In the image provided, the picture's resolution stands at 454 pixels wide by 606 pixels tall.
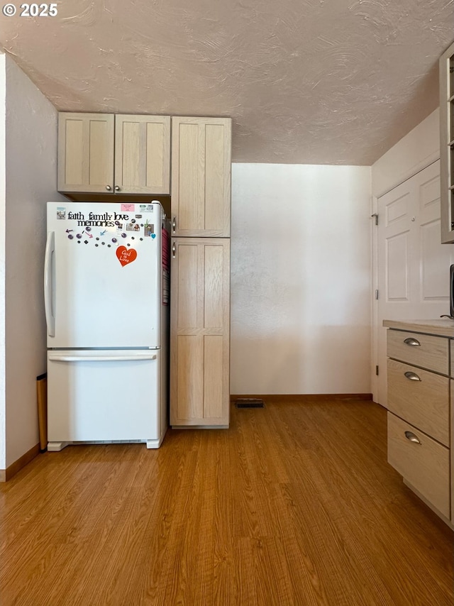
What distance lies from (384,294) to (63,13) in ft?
9.20

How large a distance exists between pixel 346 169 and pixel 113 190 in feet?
7.22

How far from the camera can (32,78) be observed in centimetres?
157

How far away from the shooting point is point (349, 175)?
102 inches

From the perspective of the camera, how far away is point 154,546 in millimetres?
997

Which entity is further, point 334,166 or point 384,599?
point 334,166

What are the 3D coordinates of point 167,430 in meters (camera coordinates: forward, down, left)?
(1.91, 0.94, 0.44)

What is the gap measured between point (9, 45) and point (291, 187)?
2.16 m

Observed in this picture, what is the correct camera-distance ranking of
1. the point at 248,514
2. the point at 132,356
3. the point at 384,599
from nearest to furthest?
the point at 384,599 < the point at 248,514 < the point at 132,356

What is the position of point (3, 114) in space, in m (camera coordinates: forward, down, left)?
(1.39, -1.01, 1.20)

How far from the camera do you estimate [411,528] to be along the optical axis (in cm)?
108

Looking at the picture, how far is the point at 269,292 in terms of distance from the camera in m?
2.55

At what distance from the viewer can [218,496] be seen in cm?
126

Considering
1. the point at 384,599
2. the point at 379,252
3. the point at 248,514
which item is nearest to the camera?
the point at 384,599

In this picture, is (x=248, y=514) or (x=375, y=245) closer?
(x=248, y=514)

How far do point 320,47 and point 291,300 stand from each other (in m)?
1.79

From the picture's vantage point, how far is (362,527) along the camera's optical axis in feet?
3.55

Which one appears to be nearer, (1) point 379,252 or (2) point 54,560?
(2) point 54,560

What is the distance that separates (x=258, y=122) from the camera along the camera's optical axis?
1.93 metres

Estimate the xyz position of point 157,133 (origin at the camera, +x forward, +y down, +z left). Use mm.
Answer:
(1865, -1222, 505)

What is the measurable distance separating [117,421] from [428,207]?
8.53 feet

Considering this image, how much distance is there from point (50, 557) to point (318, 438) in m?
1.57

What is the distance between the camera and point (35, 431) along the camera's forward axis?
5.32ft
